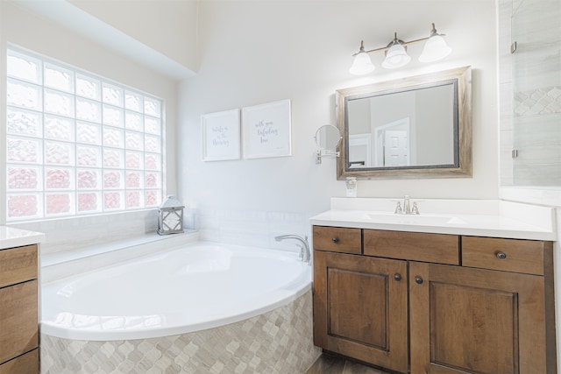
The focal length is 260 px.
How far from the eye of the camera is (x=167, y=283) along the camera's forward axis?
80.0 inches

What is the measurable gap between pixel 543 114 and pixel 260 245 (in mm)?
2088

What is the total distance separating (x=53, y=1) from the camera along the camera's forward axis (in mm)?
1668

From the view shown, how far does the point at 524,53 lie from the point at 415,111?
0.62 m

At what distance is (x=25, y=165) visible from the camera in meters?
1.80

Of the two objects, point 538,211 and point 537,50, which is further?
point 537,50

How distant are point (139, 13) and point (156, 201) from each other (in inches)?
66.5

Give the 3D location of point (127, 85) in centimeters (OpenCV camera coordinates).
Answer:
(-141, -94, 240)

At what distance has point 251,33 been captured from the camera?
239 centimetres

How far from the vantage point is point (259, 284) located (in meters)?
2.07

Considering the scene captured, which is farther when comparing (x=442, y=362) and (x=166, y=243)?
(x=166, y=243)

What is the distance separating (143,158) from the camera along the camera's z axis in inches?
102

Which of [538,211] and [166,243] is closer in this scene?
[538,211]

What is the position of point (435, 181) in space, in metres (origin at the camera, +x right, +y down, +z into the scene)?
(1.05, -0.04, 1.76)

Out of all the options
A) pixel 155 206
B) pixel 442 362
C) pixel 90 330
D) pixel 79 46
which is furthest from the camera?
pixel 155 206

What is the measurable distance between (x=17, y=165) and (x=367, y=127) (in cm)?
246

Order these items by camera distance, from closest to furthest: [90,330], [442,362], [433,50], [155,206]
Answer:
[90,330] → [442,362] → [433,50] → [155,206]

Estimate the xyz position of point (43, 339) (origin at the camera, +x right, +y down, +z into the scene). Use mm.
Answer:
(-1087, 699, 1191)

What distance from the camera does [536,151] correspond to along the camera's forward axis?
143 cm

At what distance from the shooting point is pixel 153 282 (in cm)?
197

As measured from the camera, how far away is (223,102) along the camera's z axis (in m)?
2.55

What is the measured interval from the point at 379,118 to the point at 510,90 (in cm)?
73

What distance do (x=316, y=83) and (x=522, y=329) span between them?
193 cm
